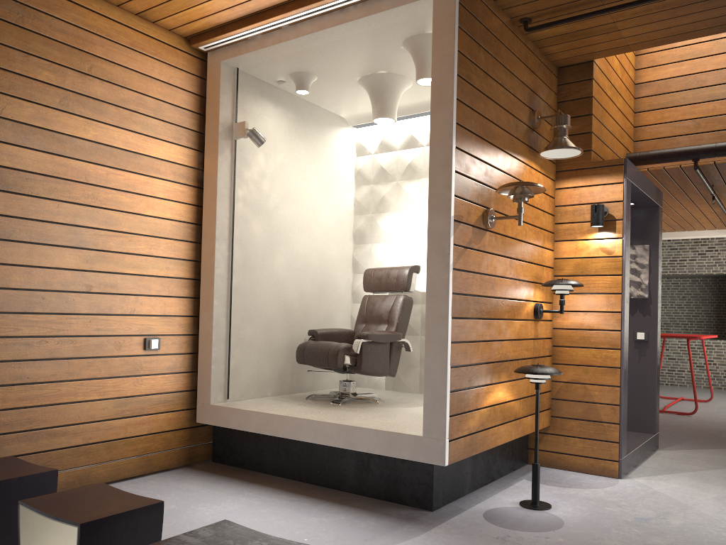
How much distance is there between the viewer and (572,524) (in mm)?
3467

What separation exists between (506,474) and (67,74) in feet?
12.8

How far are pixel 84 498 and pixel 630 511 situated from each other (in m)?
3.01

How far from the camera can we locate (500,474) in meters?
4.44

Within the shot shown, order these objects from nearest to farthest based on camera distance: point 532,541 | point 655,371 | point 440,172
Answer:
1. point 532,541
2. point 440,172
3. point 655,371

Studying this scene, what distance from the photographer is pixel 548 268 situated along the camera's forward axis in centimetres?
471

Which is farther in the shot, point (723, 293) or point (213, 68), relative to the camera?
point (723, 293)

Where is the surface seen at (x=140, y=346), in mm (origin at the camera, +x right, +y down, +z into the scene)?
(-1483, 285, 4189)

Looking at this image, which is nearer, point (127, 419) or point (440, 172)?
point (440, 172)

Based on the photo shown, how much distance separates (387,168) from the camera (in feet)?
18.5

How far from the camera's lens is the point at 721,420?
24.3 feet

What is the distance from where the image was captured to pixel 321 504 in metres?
3.71

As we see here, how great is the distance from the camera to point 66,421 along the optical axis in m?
3.77

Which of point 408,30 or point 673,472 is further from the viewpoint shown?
point 673,472

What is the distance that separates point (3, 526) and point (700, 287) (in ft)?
40.5

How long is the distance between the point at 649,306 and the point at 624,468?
1.69 meters

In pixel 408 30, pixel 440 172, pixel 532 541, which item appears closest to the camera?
pixel 532 541

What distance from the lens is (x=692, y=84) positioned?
5.57 metres

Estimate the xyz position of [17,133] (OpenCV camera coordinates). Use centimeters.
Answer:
(-194, -95, 352)

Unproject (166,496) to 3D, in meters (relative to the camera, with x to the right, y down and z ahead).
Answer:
(-1.19, 1.16, 3.80)

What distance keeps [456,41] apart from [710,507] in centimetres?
317

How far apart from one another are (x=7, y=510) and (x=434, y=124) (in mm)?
2793

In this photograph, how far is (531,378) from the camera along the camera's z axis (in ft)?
12.3
